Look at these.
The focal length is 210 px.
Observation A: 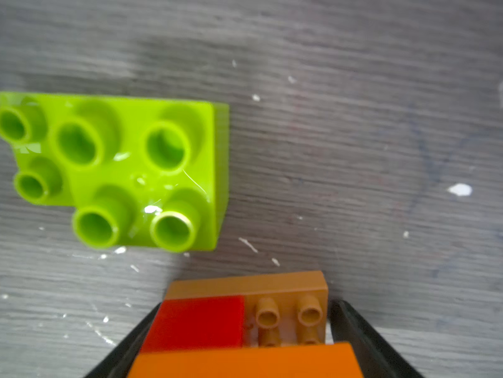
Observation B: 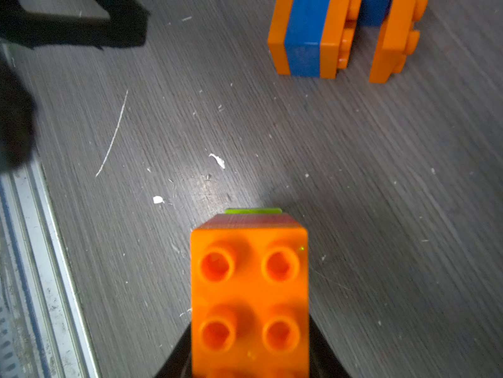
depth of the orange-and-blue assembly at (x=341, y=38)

106 millimeters.

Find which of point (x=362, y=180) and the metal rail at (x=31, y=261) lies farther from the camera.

The metal rail at (x=31, y=261).

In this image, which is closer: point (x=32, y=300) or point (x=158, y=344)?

Point (x=158, y=344).

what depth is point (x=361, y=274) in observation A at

82 millimeters.

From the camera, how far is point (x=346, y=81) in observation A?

61 millimeters.

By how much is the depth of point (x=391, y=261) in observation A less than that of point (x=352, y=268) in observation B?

45 millimeters.

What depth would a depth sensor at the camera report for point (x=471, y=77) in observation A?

58 millimeters.

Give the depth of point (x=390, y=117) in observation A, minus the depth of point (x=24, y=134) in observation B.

-177 millimeters.

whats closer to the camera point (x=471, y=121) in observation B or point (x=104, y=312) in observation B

Point (x=471, y=121) in observation B.

